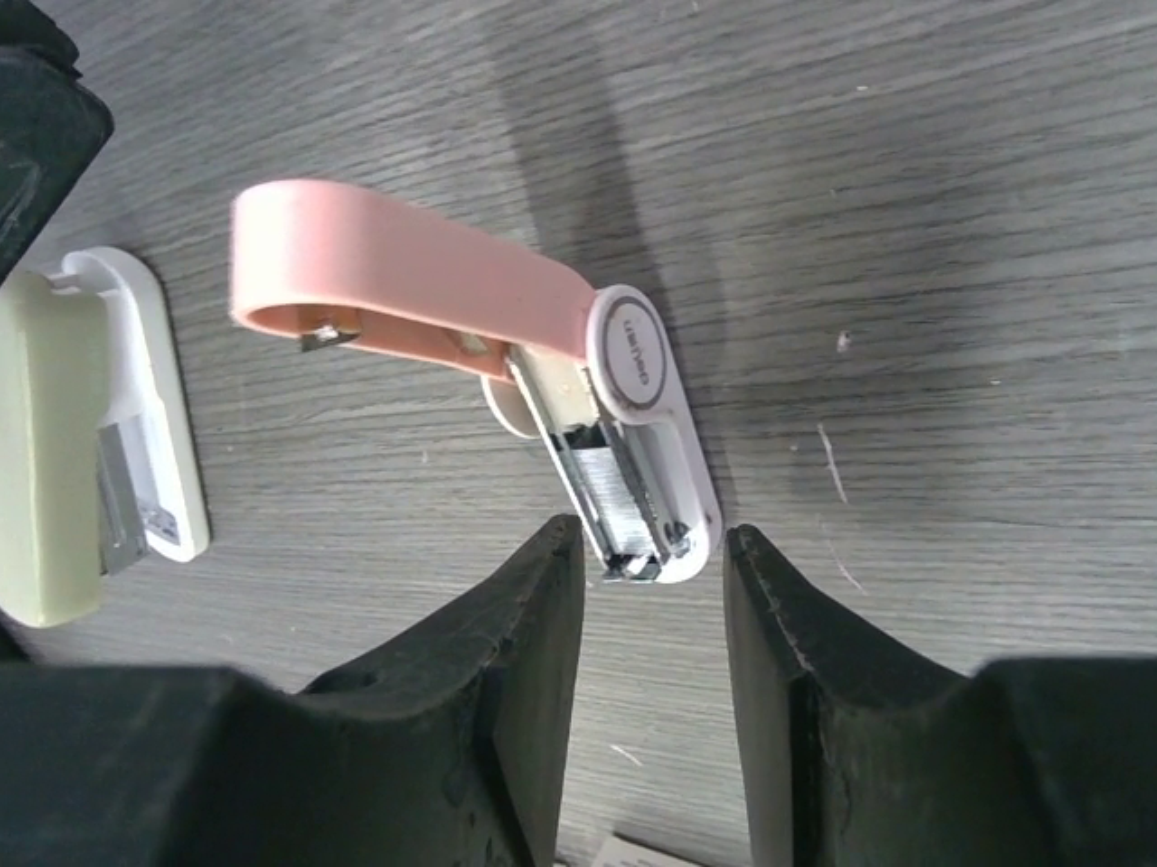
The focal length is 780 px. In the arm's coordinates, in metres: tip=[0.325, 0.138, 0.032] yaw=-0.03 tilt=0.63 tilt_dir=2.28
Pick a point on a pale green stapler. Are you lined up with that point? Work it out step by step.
Pale green stapler: at (37, 454)
Where the gripper would land if lowered vertically: (679, 508)
Gap right in the picture ≈ -0.167 m
Gap up in the picture ≈ -0.007 m (as if seen from straight overhead; perspective puts the point's pixel above the landing spot)
Picture right, in the arm's axes = (cos(yaw), sin(yaw)) = (cos(-0.03), sin(-0.03)) = (1.000, -0.030)
Picture up, in the arm's axes = (-sin(yaw), cos(yaw)) = (0.030, 1.000)
Move = gap right × picture right + gap up × picture up = -0.167 × (1.000, -0.030) + (-0.007) × (0.030, 1.000) = (-0.167, -0.002) m
New position = tip + move = (0.325, 0.138) + (-0.167, -0.002) = (0.158, 0.136) m
Distance to move = √((-0.167)² + (-0.002)²) = 0.167 m
Lined up (within 0.02 m)? 0.167 ≥ 0.02, so no
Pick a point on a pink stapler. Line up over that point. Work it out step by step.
Pink stapler: at (398, 271)
Where the gripper would land if lowered vertically: (679, 508)
Gap right in the picture ≈ -0.015 m
Gap up in the picture ≈ 0.058 m
Picture right, in the arm's axes = (cos(yaw), sin(yaw)) = (cos(-0.03), sin(-0.03)) = (1.000, -0.030)
Picture up, in the arm's axes = (-sin(yaw), cos(yaw)) = (0.030, 1.000)
Move = gap right × picture right + gap up × picture up = -0.015 × (1.000, -0.030) + 0.058 × (0.030, 1.000) = (-0.013, 0.058) m
New position = tip + move = (0.325, 0.138) + (-0.013, 0.058) = (0.312, 0.196) m
Distance to move = √((-0.013)² + 0.058²) = 0.059 m
Lined up before the move (within 0.02 m)? 0.059 ≥ 0.02, so no
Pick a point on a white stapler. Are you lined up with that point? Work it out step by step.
White stapler: at (163, 524)
Where the gripper would land if lowered vertically: (679, 508)
Gap right in the picture ≈ -0.189 m
Gap up in the picture ≈ -0.053 m
Picture right, in the arm's axes = (cos(yaw), sin(yaw)) = (cos(-0.03), sin(-0.03)) = (1.000, -0.030)
Picture up, in the arm's axes = (-sin(yaw), cos(yaw)) = (0.030, 1.000)
Move = gap right × picture right + gap up × picture up = -0.189 × (1.000, -0.030) + (-0.053) × (0.030, 1.000) = (-0.191, -0.047) m
New position = tip + move = (0.325, 0.138) + (-0.191, -0.047) = (0.134, 0.091) m
Distance to move = √((-0.191)² + (-0.047)²) = 0.197 m
Lined up (within 0.02 m)? 0.197 ≥ 0.02, so no
